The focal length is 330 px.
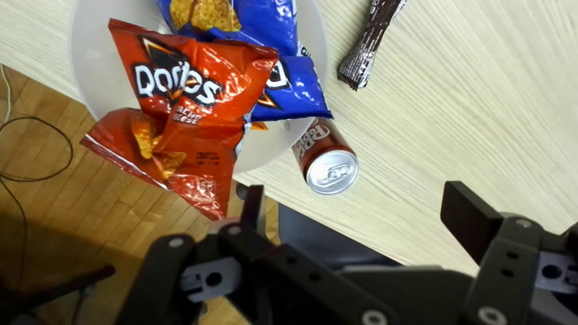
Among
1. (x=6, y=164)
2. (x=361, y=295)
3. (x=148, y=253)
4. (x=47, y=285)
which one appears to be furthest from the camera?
(x=47, y=285)

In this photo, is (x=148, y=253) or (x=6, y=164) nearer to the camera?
(x=148, y=253)

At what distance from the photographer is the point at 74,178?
1.157m

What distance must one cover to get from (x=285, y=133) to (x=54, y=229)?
1.319m

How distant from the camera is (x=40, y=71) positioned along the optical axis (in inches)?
12.63

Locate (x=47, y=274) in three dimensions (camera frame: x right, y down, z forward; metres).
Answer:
(-1.001, 0.460, 1.362)

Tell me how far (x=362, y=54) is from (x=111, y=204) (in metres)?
1.196

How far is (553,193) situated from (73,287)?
62.17 inches

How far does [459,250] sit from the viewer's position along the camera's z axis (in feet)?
1.959

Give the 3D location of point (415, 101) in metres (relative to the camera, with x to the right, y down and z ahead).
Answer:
(0.157, -0.076, 0.417)

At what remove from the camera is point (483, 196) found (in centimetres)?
53.6

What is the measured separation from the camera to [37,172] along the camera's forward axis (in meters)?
1.120

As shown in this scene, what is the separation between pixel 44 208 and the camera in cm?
119.9

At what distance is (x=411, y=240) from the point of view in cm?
55.5

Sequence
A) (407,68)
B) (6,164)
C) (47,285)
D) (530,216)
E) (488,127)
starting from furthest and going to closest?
(47,285), (6,164), (530,216), (488,127), (407,68)

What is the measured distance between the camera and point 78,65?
0.266m

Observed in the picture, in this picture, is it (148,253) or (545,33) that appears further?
(545,33)

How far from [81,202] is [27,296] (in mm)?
537

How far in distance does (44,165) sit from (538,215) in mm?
1374

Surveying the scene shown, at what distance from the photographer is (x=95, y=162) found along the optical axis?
113.6 centimetres

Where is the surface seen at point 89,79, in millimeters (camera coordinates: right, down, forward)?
(-168, -69, 276)

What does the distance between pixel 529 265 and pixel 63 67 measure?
0.387 metres

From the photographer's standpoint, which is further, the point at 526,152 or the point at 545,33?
the point at 526,152
